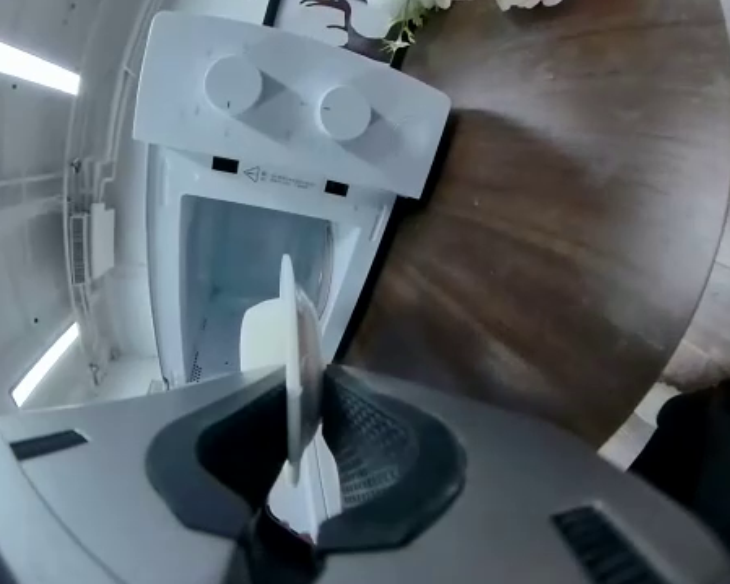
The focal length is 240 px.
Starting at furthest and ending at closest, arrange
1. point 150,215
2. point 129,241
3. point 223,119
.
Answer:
point 129,241, point 150,215, point 223,119

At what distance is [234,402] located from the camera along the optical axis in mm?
70

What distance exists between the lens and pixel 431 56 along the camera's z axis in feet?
0.672

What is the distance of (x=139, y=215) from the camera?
2.384m

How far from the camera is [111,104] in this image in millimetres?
1356

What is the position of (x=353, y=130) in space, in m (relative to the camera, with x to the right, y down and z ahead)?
(-0.005, -0.108, 0.145)

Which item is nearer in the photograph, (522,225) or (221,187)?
(522,225)

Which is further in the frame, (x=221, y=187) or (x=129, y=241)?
(x=129, y=241)

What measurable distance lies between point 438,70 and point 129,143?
3800 mm

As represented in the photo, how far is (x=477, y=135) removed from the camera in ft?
0.566

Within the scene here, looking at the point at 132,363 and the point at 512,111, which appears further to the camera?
the point at 132,363

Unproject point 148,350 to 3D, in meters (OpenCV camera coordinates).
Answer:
(-3.764, 1.219, 3.398)

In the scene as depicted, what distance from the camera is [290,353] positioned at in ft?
0.319

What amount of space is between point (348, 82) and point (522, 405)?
0.242 m

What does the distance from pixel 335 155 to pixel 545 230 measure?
0.151 metres

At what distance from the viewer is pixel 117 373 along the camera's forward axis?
9.124ft

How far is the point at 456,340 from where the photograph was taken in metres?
0.194

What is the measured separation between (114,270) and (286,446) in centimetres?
443.7

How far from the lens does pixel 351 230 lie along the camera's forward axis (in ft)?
0.866

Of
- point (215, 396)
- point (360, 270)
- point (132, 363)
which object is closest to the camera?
point (215, 396)

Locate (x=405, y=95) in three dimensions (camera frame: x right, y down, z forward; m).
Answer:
(0.037, -0.149, 0.154)

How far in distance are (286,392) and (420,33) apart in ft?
1.316

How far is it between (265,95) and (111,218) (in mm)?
3934
